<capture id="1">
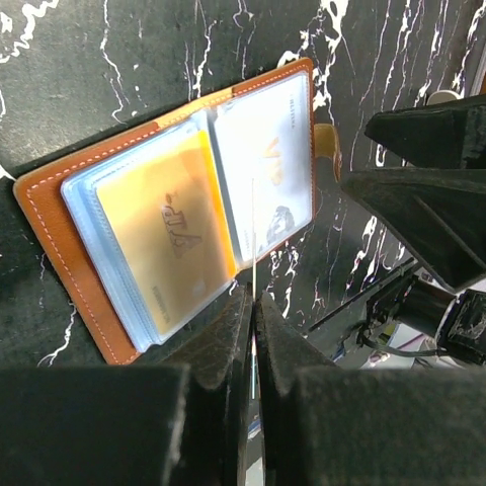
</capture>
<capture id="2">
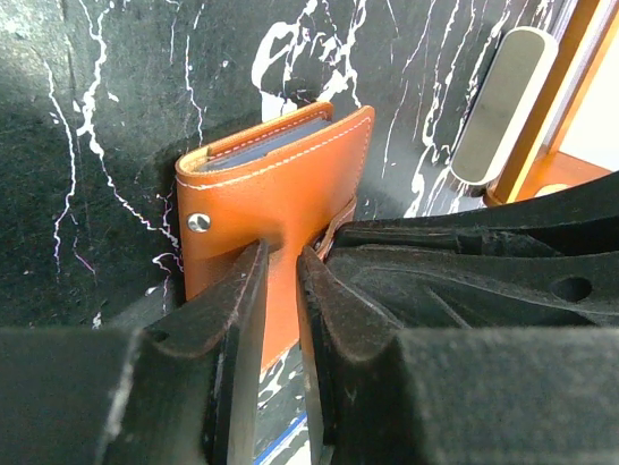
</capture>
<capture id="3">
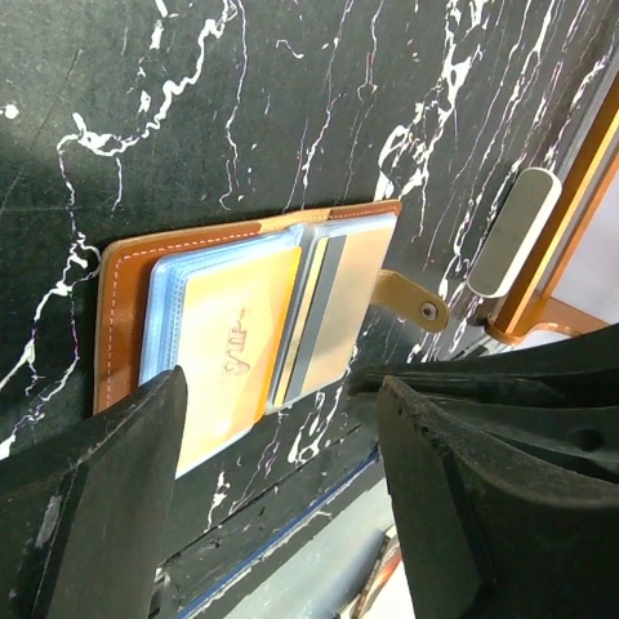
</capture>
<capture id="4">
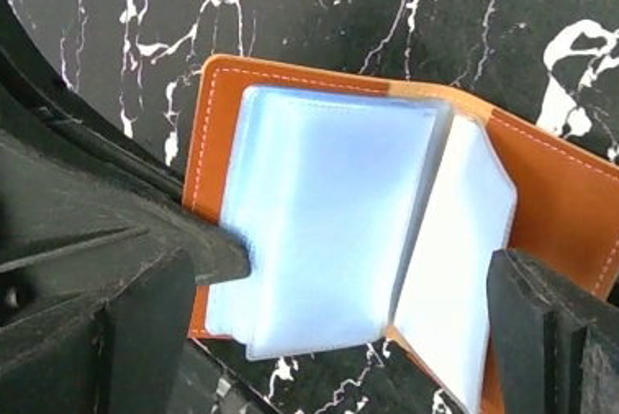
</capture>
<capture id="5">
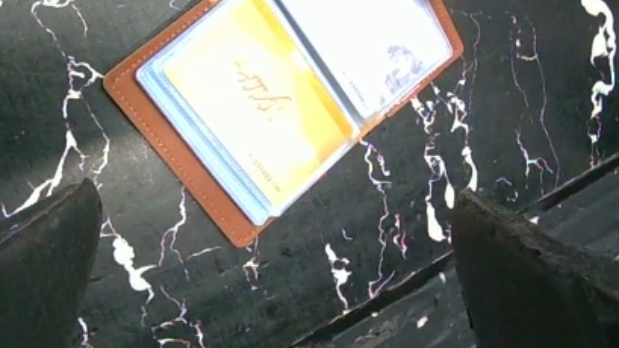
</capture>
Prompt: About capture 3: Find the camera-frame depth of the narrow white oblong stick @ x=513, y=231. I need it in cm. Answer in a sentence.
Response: It's 39 cm away.

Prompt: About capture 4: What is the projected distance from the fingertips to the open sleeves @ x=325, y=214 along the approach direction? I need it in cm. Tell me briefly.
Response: Around 4 cm to go.

